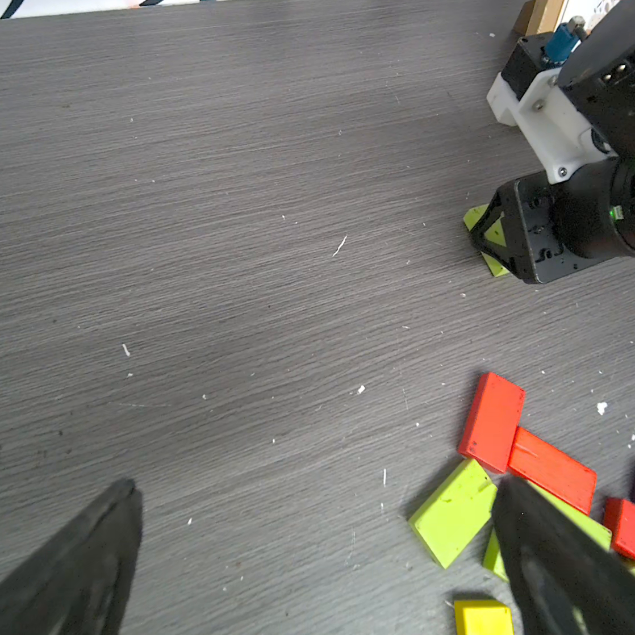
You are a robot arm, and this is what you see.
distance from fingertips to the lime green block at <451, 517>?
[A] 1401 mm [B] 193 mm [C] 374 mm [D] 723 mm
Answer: B
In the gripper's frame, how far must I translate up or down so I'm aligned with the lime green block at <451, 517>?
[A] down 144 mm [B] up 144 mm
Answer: A
